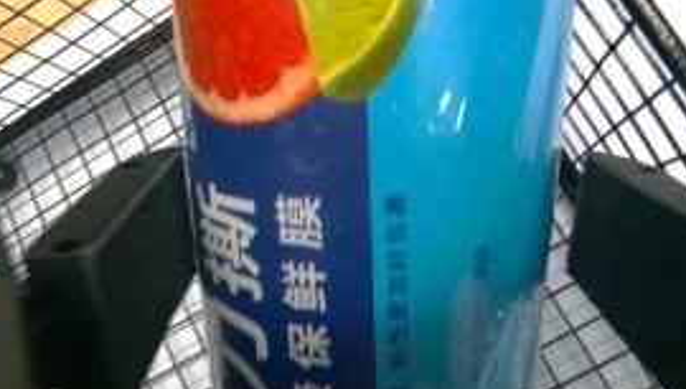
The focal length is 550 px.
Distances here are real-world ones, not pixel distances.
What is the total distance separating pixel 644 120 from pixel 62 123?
219 millimetres

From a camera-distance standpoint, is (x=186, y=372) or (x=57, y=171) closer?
(x=186, y=372)

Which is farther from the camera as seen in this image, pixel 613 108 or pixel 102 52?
pixel 102 52

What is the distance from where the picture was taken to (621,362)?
16.7cm

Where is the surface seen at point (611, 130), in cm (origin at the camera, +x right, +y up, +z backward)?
(8.7, 2.1, -17.8)

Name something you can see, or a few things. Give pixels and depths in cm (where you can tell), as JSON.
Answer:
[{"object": "roll", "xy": [379, 209]}, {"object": "basket", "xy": [633, 133], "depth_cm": 17.9}]

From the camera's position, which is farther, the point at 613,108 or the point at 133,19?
the point at 133,19

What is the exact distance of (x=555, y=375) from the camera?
0.17m

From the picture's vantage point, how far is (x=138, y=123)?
0.714 ft

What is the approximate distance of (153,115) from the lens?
0.708ft

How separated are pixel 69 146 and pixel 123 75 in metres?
0.04

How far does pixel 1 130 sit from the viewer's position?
230 mm

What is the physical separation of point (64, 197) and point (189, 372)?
89 millimetres

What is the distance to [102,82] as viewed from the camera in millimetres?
222

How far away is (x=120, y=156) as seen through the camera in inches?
8.63

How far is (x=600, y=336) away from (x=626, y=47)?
0.313ft

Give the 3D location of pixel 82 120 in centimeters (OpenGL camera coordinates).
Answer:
(-10.6, 3.0, -22.4)

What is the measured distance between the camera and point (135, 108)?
218 mm
